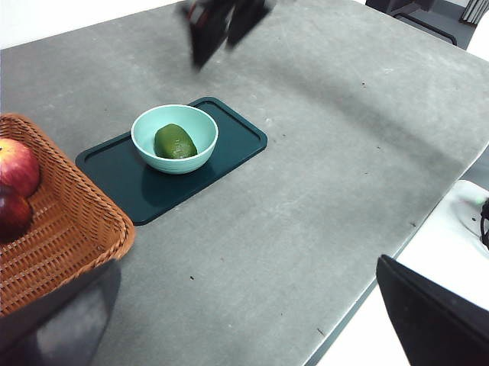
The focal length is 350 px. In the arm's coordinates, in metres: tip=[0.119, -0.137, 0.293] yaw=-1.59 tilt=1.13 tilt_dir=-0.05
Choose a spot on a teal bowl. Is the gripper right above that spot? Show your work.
Teal bowl: pixel (146, 142)
Spot straight below the gripper: below the image
Gap right in the image ≈ -0.141 m
Gap up in the image ≈ 0.340 m
Image right, in the arm's axes = (cos(yaw), sin(yaw)) = (cos(-1.59), sin(-1.59)) = (-0.019, -1.000)
Image up, in the arm's axes = (-sin(yaw), cos(yaw)) = (1.000, -0.019)
Move = gap right × image right + gap up × image up = -0.141 × (-0.019, -1.000) + 0.340 × (1.000, -0.019) = (0.343, 0.135) m
Target = tip + move = (0.119, -0.137) + (0.343, 0.135) = (0.462, -0.002) m
Length of the move = √(0.343² + 0.135²) = 0.369 m
Lined up (within 0.02 m)? 0.369 ≥ 0.02, so no
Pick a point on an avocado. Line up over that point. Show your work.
Avocado: pixel (175, 142)
Spot straight below the gripper: below the image
Gap right in the image ≈ -0.094 m
Gap up in the image ≈ 0.326 m
Image right, in the arm's axes = (cos(yaw), sin(yaw)) = (cos(-1.59), sin(-1.59)) = (-0.019, -1.000)
Image up, in the arm's axes = (-sin(yaw), cos(yaw)) = (1.000, -0.019)
Move = gap right × image right + gap up × image up = -0.094 × (-0.019, -1.000) + 0.326 × (1.000, -0.019) = (0.328, 0.088) m
Target = tip + move = (0.119, -0.137) + (0.328, 0.088) = (0.447, -0.049) m
Length of the move = √(0.328² + 0.088²) = 0.340 m
Lined up already (within 0.02 m)? 0.340 ≥ 0.02, so no
